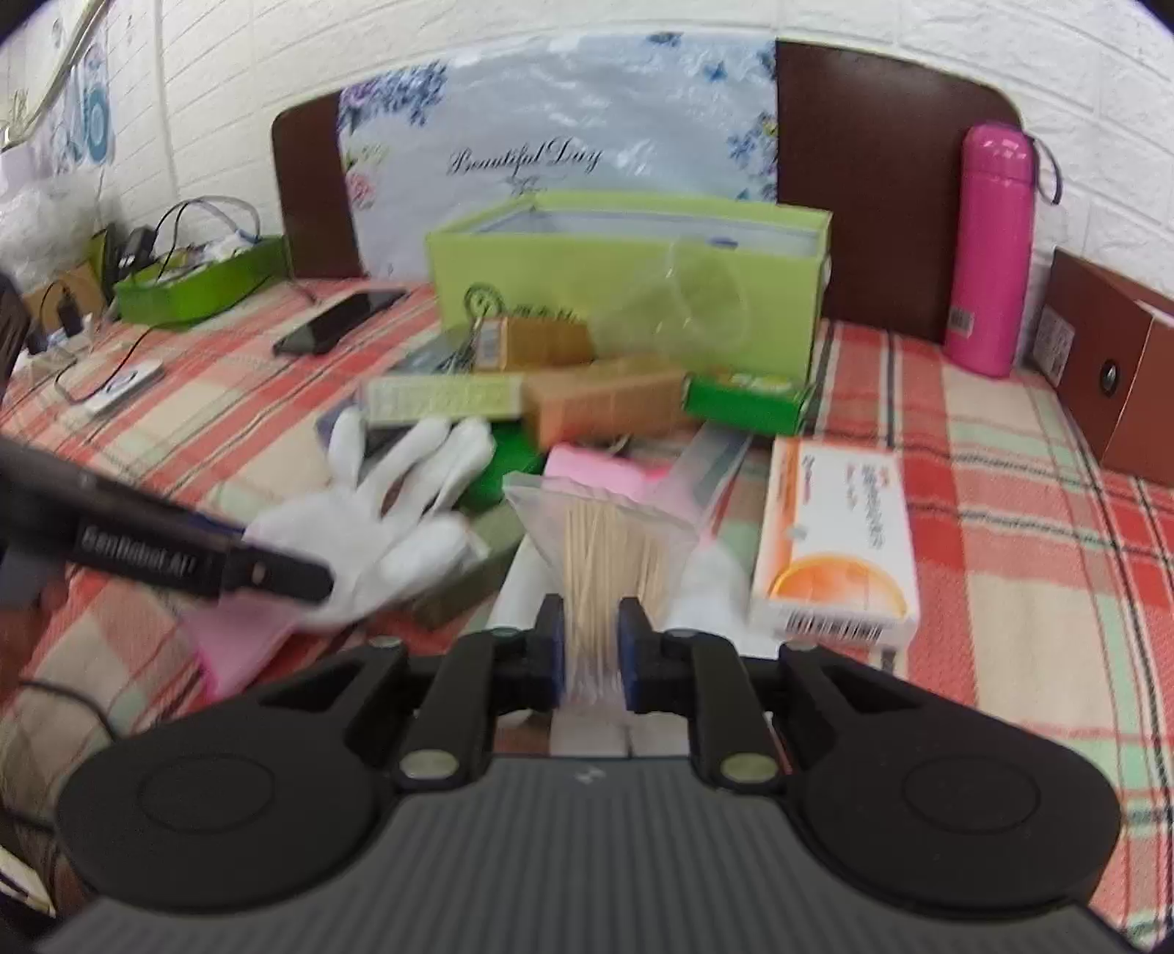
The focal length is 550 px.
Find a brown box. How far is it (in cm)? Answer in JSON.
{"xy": [625, 395], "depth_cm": 26.1}
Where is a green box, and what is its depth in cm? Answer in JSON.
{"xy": [548, 253], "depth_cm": 32.9}
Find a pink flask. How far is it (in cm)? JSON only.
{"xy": [1000, 160], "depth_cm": 25.3}
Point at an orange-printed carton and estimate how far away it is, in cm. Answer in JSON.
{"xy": [833, 571], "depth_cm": 19.3}
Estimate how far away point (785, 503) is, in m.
0.226
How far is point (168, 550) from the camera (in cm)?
11.9
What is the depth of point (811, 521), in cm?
21.6
